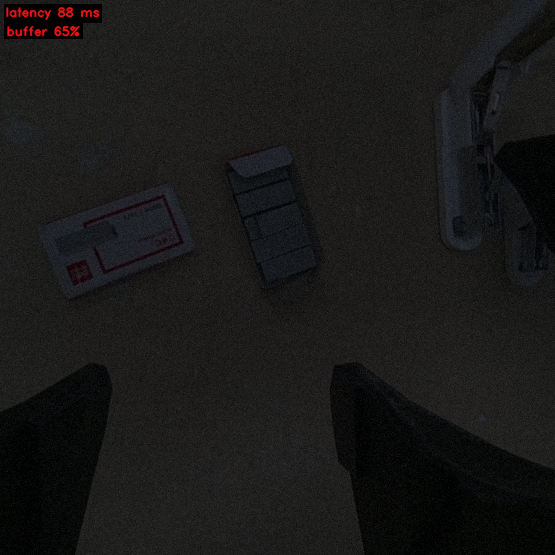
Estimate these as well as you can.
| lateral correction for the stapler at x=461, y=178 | Right |
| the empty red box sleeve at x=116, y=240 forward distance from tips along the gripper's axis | 4.1 inches |
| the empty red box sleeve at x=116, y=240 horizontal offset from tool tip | 2.3 inches left |
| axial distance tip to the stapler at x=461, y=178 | 7.3 inches |
